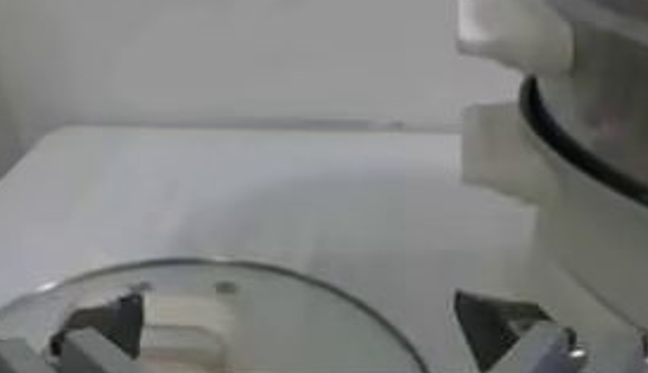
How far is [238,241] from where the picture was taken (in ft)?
1.811

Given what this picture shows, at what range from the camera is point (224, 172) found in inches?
25.53

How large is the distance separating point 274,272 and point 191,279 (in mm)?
53

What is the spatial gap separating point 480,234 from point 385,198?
0.270 feet

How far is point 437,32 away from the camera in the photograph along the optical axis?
68.5 cm

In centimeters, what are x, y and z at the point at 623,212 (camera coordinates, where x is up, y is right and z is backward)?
(-0.9, 10.8, -29.5)

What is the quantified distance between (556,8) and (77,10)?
0.512 m

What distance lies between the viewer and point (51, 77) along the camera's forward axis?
0.733 metres

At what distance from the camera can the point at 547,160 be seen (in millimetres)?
336

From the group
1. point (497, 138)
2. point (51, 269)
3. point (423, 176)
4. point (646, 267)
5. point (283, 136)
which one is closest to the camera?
point (646, 267)

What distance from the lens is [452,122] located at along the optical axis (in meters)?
0.719

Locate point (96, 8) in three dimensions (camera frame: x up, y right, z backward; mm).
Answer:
(165, -213, -700)

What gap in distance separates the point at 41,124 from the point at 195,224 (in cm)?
27.5

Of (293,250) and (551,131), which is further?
(293,250)

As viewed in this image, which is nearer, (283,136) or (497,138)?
(497,138)

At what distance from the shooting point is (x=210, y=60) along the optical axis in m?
0.714

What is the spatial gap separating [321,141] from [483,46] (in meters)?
0.388

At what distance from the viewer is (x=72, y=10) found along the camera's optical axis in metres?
0.703

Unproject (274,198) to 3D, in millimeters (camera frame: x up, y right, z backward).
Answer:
(-9, -40, -609)

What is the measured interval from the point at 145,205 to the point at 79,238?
6.2cm

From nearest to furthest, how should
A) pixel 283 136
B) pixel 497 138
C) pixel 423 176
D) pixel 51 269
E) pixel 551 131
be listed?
pixel 551 131 < pixel 497 138 < pixel 51 269 < pixel 423 176 < pixel 283 136

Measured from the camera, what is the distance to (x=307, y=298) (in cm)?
48.1

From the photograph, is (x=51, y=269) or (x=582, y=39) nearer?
(x=582, y=39)
